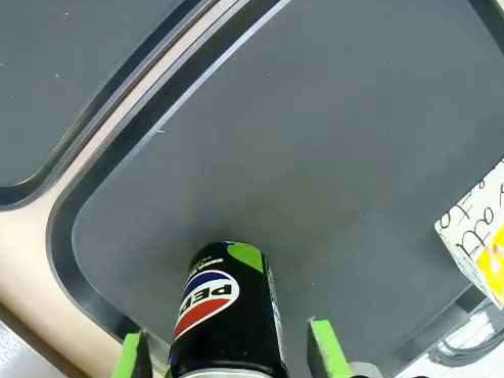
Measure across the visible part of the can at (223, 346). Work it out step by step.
Real size ≈ 4.6 cm
Opposite edges: (171, 346), (282, 346)
Size in pixels = 282 - 171 = 111 px
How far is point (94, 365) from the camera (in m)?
0.276
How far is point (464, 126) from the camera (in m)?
0.190
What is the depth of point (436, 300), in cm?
23.8
